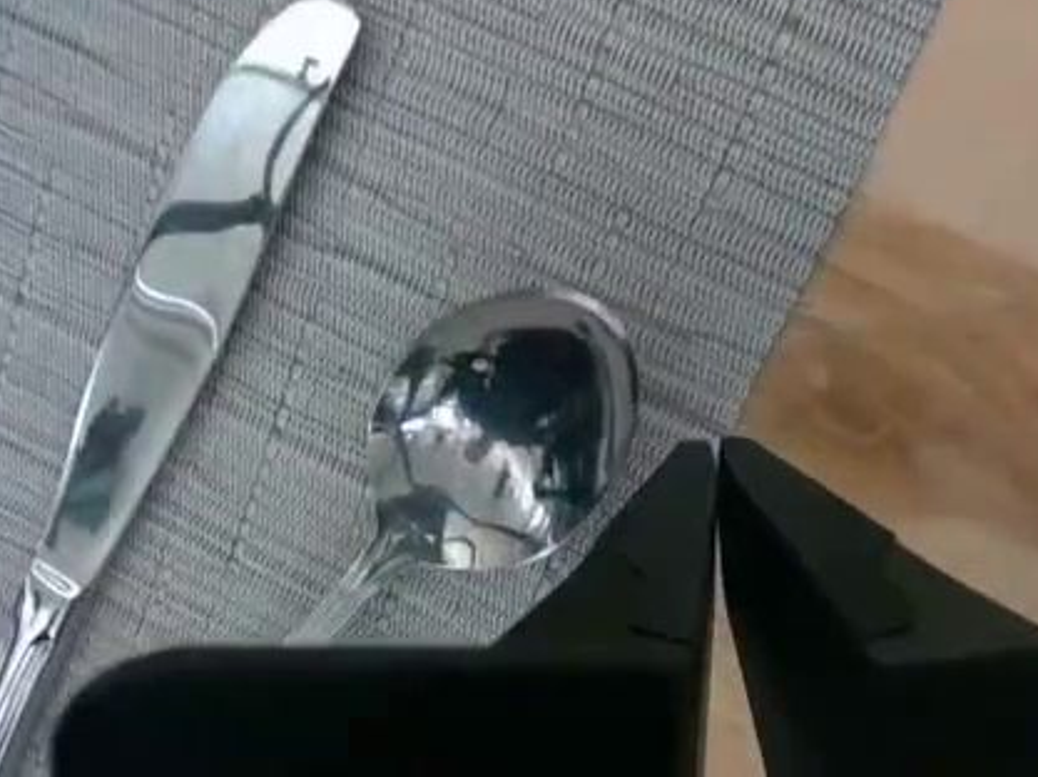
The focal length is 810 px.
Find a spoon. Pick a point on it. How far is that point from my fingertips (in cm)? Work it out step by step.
Where the fingertips would meet: pixel (710, 471), depth ≈ 10.9 cm
Spoon: pixel (496, 419), depth ≈ 12.7 cm
Forward = object depth − fingertip depth = 12.7 − 10.9 = 1.8 cm
Right of the fingertips ≈ -3.2 cm
Down from the fingertips ≈ -0.5 cm
Straight-line distance = √(forward² + right² + down²) = √(1.8² + (-3.2)² + (-0.5)²) = 3.7 cm
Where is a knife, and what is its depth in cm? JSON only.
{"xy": [180, 307], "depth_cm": 14.1}
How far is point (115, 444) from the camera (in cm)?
14.6
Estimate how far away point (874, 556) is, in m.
0.071
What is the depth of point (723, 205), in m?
0.125
